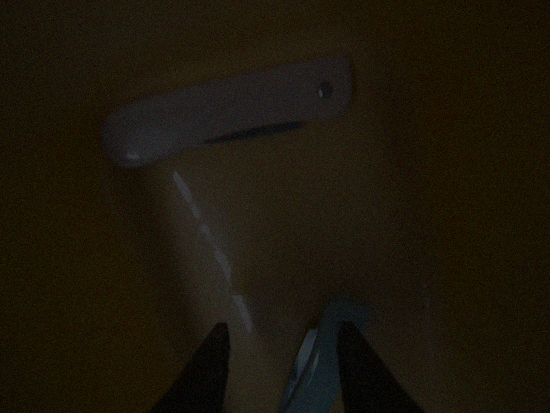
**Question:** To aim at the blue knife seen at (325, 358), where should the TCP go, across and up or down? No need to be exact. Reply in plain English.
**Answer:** 23 mm to the right and 25 mm down to line up with the blue knife seen at (325, 358).

